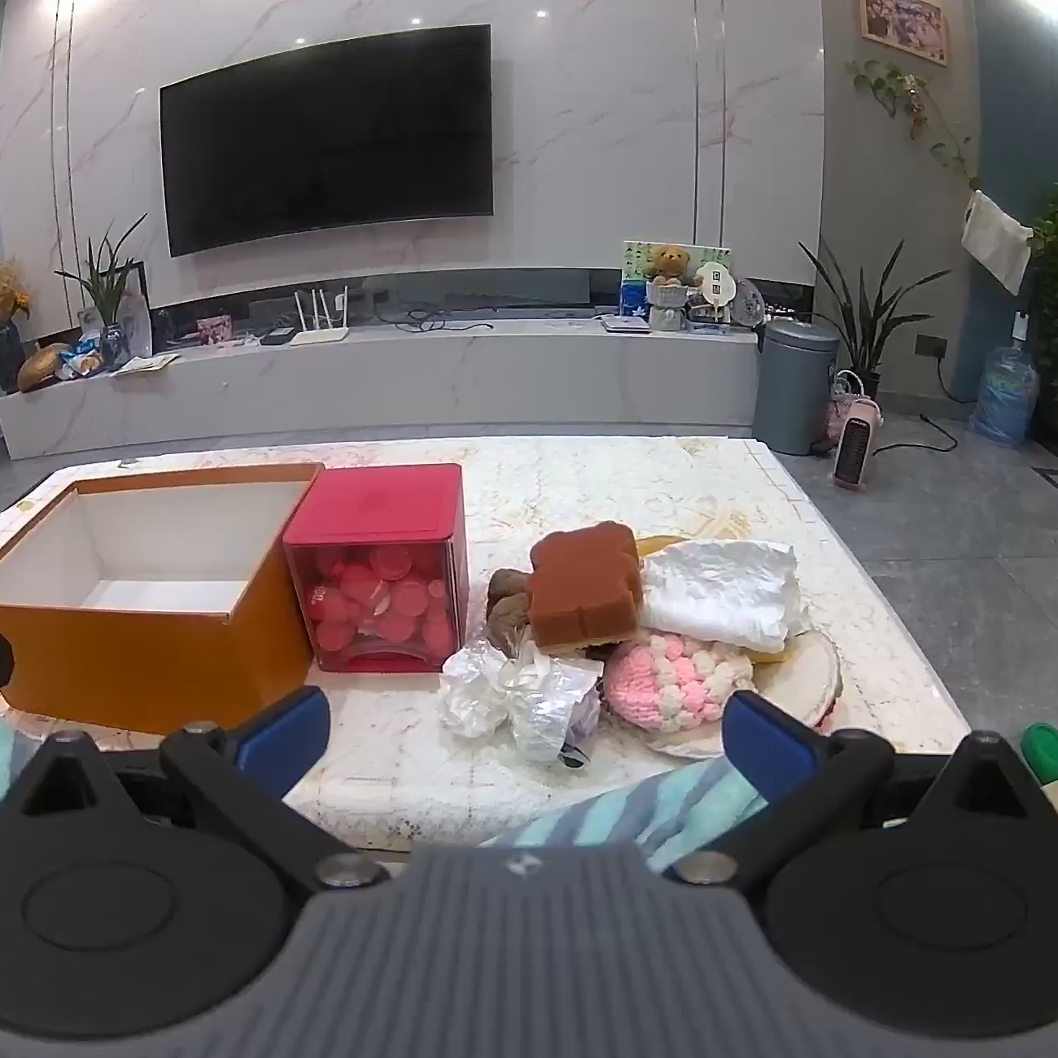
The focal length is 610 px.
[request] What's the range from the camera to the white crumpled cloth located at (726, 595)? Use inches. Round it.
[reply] Estimated at 15 inches.
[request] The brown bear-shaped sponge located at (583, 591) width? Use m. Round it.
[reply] 0.07 meters wide.
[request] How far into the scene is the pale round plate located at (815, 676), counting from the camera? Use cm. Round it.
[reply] Around 36 centimeters.
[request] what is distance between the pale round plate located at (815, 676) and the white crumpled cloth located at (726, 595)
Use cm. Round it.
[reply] approx 8 centimeters
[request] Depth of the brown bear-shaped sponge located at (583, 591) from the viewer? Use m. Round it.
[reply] I'd say 0.36 meters.
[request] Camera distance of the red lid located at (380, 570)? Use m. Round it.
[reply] About 0.40 meters from the camera.
